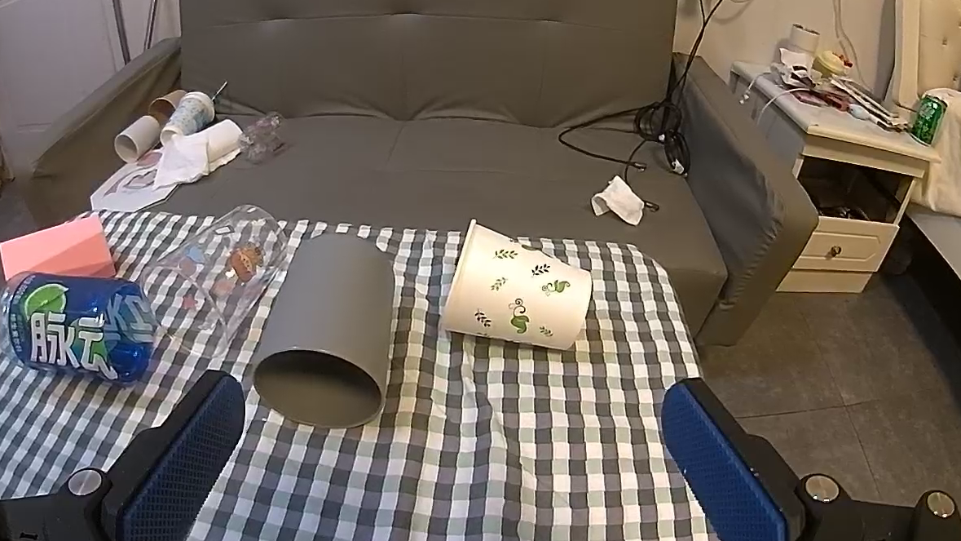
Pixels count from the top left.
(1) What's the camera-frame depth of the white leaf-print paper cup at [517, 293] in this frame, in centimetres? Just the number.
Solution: 28.7
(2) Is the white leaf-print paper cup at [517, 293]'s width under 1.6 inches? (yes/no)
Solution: No.
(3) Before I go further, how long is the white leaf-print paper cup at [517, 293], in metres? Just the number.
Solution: 0.082
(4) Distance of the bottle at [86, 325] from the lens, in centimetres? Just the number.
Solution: 23.6
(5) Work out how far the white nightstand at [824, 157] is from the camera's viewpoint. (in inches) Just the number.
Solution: 33.0
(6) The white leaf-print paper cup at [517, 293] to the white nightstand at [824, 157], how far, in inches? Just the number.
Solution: 36.9
